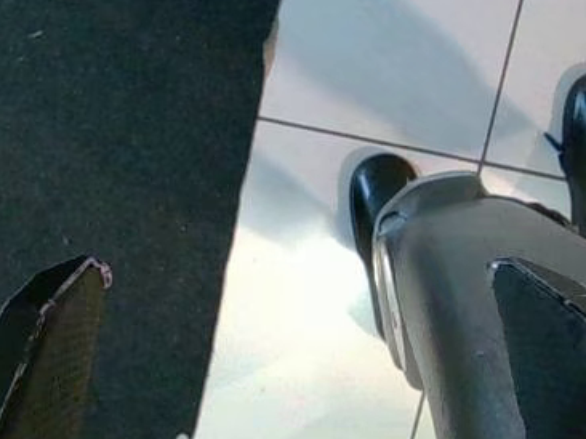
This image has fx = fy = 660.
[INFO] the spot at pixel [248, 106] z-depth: 59.8 centimetres.
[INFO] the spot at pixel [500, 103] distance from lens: 61.0 centimetres.
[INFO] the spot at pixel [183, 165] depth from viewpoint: 60.4 centimetres.
